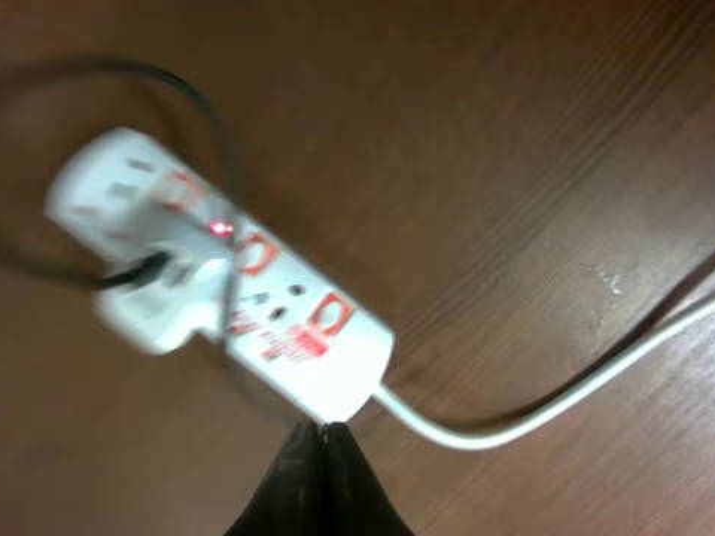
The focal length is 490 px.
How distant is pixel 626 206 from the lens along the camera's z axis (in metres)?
0.286

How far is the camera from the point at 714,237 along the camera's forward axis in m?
0.291

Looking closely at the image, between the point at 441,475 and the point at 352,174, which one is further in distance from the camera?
the point at 441,475

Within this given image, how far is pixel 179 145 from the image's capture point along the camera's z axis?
27.3cm

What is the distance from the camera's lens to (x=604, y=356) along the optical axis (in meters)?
0.302

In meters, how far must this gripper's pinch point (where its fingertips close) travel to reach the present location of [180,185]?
0.198

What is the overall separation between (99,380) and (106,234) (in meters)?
0.105

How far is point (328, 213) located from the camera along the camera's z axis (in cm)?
28.3

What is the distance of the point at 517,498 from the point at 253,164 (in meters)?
0.268

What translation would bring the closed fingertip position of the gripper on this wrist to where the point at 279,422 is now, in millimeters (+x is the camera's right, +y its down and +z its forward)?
(-44, 64, 211)

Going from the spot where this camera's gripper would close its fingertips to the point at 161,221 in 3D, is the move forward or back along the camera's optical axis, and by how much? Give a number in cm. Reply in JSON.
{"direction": "forward", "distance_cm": 14.1}

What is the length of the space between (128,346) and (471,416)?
219 mm

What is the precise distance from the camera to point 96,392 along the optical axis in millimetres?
300

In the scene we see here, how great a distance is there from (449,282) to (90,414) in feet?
0.802

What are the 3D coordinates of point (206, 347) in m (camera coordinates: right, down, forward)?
(-0.095, 0.050, 0.296)

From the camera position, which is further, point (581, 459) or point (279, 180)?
point (581, 459)

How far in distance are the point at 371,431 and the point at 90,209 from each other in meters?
0.212

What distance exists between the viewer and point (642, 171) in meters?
0.283

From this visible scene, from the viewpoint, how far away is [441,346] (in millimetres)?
299

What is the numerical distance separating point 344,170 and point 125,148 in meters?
0.120

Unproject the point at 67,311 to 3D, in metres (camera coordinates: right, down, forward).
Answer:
(-0.182, 0.028, 0.290)

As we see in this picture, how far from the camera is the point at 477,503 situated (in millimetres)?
319

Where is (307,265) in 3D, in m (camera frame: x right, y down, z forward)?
(-0.028, -0.001, 0.268)

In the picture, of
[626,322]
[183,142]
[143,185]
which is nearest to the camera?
[143,185]

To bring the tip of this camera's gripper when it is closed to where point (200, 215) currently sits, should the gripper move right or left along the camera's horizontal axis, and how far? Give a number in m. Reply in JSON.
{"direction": "left", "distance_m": 0.078}

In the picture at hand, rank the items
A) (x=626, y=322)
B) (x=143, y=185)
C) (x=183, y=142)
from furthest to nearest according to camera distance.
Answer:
(x=626, y=322)
(x=183, y=142)
(x=143, y=185)
